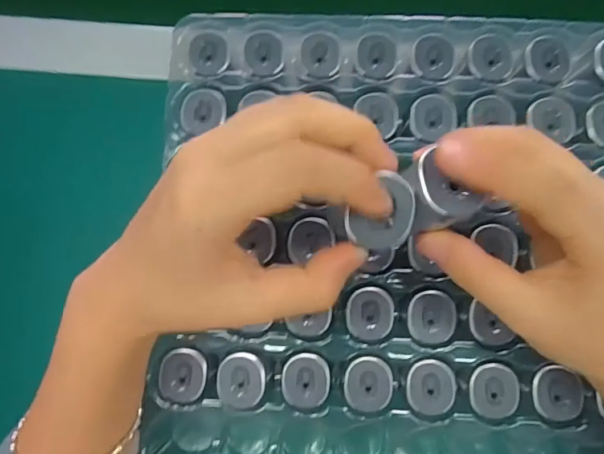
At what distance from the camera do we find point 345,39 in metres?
0.274

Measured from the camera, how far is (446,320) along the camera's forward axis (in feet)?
0.826

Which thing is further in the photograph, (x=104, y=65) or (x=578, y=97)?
(x=104, y=65)

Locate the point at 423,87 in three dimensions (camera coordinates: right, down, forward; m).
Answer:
(0.075, -0.086, 0.271)

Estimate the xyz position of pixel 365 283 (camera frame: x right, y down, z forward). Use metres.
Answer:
(0.037, 0.033, 0.255)

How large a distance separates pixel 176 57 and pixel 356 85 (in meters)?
0.114

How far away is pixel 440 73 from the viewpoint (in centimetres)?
27.1

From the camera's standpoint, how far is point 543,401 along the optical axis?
24.4 centimetres

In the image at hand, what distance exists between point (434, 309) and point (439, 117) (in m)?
0.116

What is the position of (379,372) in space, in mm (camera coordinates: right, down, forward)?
(45, 83, 250)

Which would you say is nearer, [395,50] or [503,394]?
[503,394]

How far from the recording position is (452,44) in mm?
273

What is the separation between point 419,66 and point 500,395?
20.0 cm

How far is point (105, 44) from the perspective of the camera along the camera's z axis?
0.453 metres

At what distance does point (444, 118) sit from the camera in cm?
26.7

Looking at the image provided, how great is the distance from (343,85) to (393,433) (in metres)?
0.220

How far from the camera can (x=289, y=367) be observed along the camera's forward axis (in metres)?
0.253

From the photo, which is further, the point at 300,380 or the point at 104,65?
the point at 104,65

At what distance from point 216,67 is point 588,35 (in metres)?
0.232

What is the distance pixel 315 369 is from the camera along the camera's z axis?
25.2 cm

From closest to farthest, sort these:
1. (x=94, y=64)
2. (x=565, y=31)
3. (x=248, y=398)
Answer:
1. (x=248, y=398)
2. (x=565, y=31)
3. (x=94, y=64)

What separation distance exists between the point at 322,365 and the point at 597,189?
0.162m

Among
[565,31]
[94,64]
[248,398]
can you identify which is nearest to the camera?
[248,398]
